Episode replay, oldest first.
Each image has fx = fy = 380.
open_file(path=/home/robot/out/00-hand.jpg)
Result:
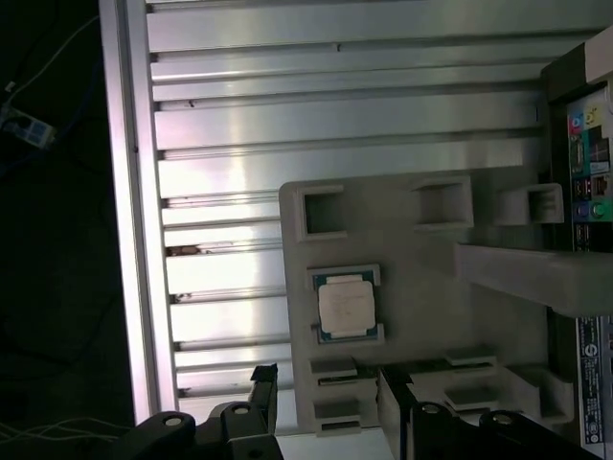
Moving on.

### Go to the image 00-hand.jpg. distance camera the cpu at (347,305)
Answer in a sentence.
Looking through the camera, the cpu at (347,305) is about 11.6 inches away.

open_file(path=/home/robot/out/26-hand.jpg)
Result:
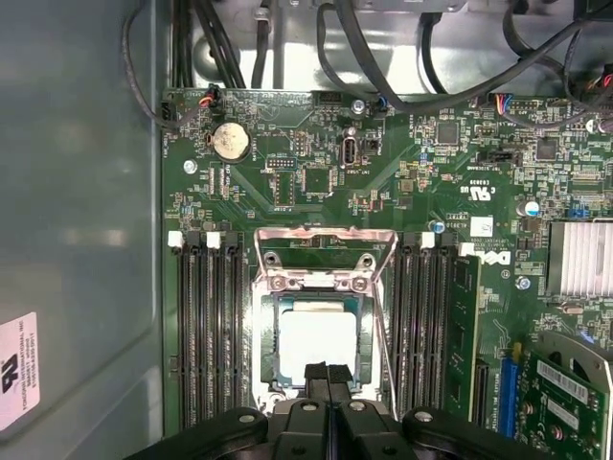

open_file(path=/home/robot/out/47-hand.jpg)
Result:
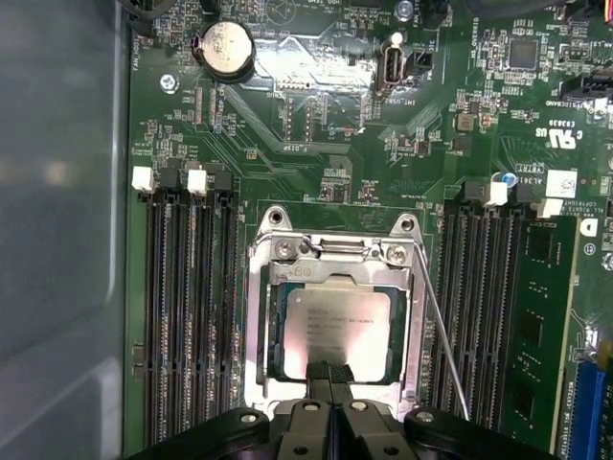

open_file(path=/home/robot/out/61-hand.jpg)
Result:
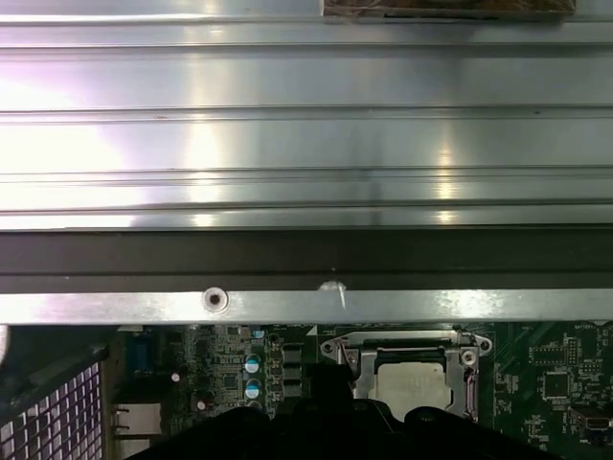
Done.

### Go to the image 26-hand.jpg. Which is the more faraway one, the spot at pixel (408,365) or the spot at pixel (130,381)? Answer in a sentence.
Of the spot at pixel (408,365) and the spot at pixel (130,381), the one farther from the camera is the spot at pixel (408,365).

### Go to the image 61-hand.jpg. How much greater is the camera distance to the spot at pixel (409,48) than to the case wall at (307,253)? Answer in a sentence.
The front-to-back separation from the case wall at (307,253) back to the spot at pixel (409,48) is 6.6 inches.

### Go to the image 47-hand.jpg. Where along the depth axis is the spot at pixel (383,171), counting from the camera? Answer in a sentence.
The distance between the lens and the spot at pixel (383,171) is 6.4 inches.

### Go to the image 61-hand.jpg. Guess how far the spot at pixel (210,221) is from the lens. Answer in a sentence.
The distance from the camera to the spot at pixel (210,221) is 9.6 inches.

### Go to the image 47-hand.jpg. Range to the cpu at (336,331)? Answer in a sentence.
The range from the camera to the cpu at (336,331) is 6.3 inches.

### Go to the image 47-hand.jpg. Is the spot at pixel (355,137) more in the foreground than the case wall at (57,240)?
No

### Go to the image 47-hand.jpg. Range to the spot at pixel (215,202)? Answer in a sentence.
The image puts the spot at pixel (215,202) at a depth of 6.2 inches.

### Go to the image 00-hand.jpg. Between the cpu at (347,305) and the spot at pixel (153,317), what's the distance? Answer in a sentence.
The distance separating the cpu at (347,305) and the spot at pixel (153,317) is roughly 6.2 inches.

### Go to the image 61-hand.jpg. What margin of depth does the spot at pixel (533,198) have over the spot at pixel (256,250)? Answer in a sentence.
Along the depth axis, the spot at pixel (533,198) lies beyond the spot at pixel (256,250) by 6.6 inches.

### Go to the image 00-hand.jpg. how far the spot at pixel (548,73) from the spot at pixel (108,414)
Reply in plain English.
Straight-line distance, the spot at pixel (548,73) to the spot at pixel (108,414): 51.8 inches.

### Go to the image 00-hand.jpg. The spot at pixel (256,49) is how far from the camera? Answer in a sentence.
The spot at pixel (256,49) has a depth from the camera of 12.1 inches.

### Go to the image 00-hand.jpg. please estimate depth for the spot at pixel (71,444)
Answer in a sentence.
The distance between the lens and the spot at pixel (71,444) is 44.1 inches.

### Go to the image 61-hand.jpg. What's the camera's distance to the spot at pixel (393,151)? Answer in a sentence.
The spot at pixel (393,151) lies at roughly 9.6 inches from the camera.

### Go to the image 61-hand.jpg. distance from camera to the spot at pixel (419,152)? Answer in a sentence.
The z-distance from the camera to the spot at pixel (419,152) is 9.6 inches.

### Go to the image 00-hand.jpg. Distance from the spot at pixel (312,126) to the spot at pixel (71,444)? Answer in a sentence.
The real-world distance between the spot at pixel (71,444) and the spot at pixel (312,126) is approximately 50.8 inches.

